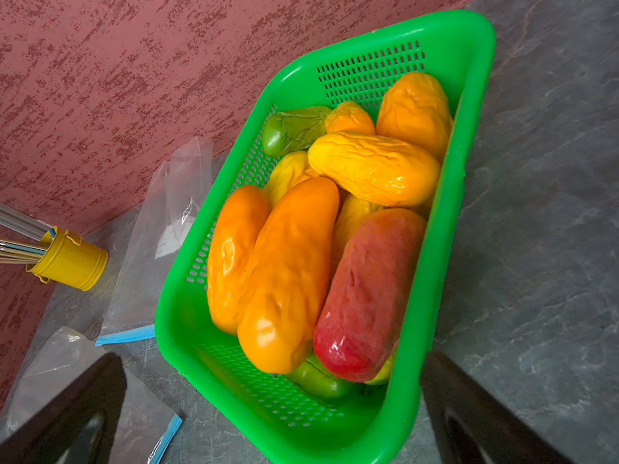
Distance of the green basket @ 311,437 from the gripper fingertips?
13.2 centimeters
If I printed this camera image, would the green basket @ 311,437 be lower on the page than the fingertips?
yes
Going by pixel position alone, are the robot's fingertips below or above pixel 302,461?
above
